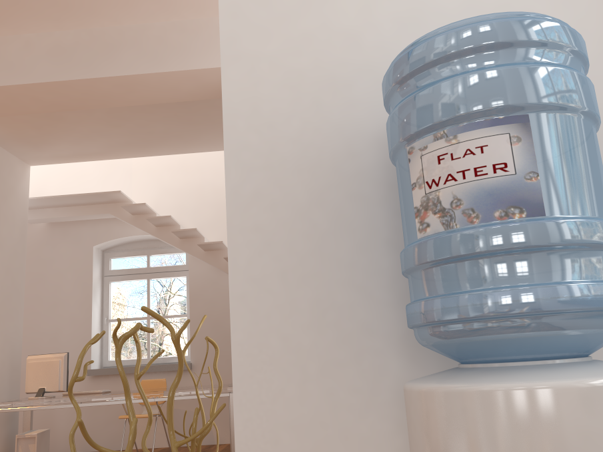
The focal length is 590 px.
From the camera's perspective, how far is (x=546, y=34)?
96 cm

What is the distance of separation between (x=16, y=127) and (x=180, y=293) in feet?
15.2

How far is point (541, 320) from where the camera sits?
87cm

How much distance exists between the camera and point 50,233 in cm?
805

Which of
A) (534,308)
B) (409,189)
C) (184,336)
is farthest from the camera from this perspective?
(184,336)

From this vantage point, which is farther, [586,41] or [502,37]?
[586,41]

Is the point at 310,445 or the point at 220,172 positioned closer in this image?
the point at 310,445

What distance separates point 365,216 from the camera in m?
1.35

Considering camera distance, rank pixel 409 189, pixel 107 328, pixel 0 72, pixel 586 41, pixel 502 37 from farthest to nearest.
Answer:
pixel 107 328, pixel 0 72, pixel 586 41, pixel 409 189, pixel 502 37

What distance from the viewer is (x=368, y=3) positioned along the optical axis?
147 cm

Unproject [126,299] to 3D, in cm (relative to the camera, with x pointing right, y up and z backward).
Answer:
(-295, -124, -993)

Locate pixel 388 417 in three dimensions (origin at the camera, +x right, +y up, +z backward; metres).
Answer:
(0.18, -0.41, -1.26)

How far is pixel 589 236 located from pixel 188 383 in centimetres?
718

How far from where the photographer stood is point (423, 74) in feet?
3.36

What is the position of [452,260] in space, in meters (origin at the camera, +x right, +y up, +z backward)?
(0.24, -0.05, -0.94)

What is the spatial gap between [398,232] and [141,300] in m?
9.14

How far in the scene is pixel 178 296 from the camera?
9.90 meters

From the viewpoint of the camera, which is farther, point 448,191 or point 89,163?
point 89,163

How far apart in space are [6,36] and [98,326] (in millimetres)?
4640

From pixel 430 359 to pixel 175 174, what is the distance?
724cm

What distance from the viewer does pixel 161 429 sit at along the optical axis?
24.4 feet

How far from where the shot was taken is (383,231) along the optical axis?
135cm

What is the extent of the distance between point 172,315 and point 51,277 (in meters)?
1.70
